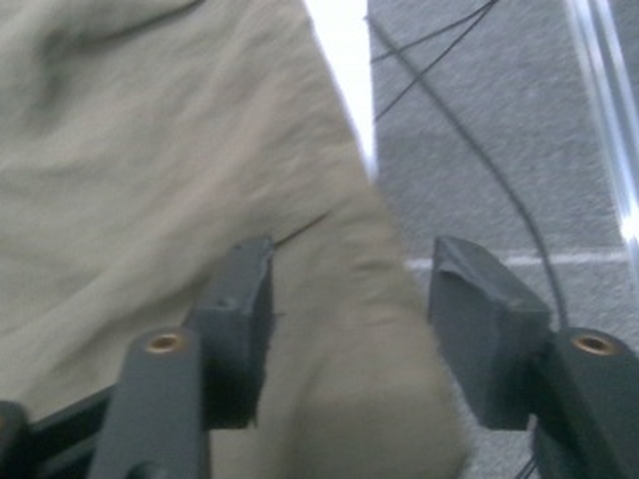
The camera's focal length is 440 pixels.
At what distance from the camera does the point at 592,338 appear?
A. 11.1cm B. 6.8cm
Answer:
B
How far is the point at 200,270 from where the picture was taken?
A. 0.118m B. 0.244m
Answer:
A
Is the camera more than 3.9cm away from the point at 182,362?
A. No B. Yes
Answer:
B
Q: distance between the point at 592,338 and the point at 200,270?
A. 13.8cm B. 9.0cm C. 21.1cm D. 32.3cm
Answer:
B
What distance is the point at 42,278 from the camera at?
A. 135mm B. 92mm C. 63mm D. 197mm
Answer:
A
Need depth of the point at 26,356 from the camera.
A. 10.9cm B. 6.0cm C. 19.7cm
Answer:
A
